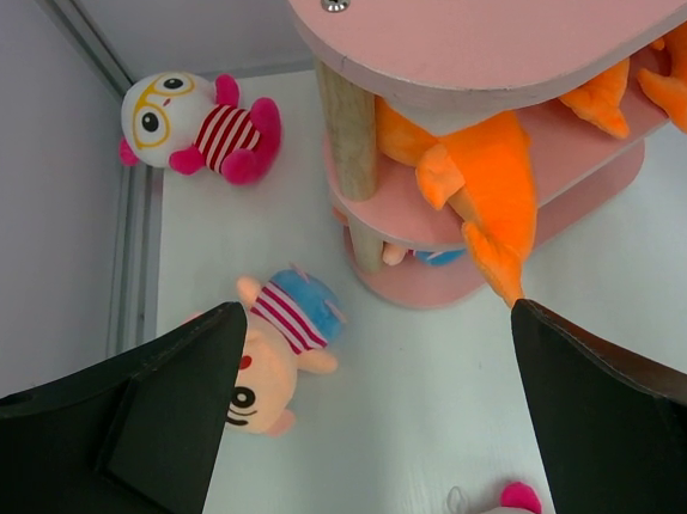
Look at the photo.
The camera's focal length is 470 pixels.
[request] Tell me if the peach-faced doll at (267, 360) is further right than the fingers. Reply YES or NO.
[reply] NO
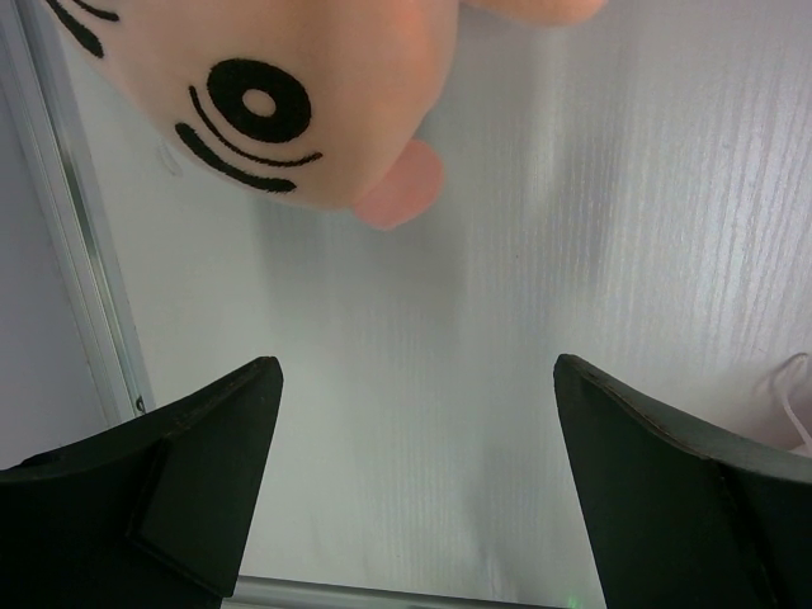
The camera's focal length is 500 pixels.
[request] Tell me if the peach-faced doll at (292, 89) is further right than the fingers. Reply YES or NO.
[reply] NO
